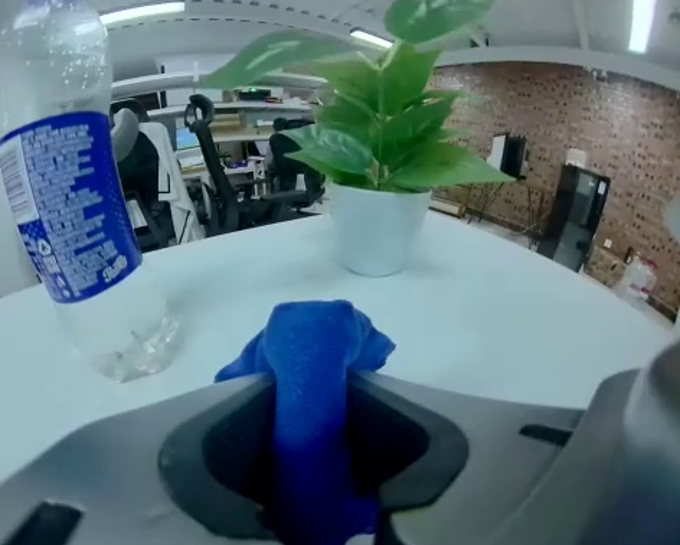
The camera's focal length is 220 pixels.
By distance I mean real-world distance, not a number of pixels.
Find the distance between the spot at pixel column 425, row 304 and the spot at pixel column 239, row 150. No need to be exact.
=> About 390 centimeters.
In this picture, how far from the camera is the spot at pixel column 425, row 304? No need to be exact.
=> Close to 18 centimeters.
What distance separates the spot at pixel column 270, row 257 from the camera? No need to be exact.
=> The camera is 23 centimeters from the spot at pixel column 270, row 257.
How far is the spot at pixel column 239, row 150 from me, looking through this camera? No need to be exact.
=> The spot at pixel column 239, row 150 sits about 304 centimeters away.
